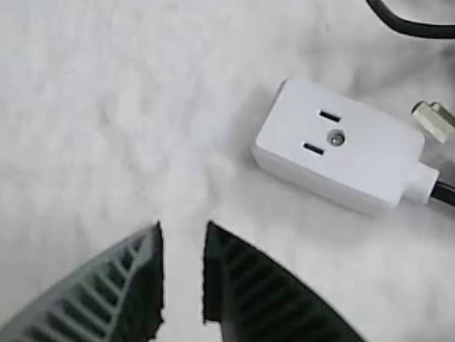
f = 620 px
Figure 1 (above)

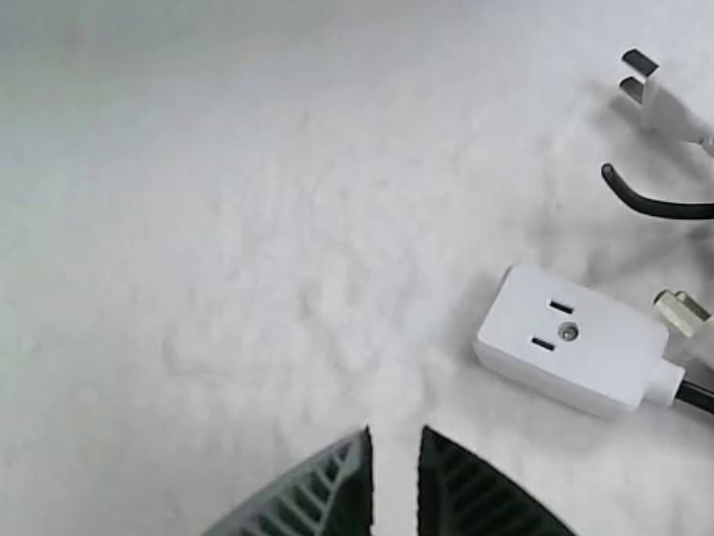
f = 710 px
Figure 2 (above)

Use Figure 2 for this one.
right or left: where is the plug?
right
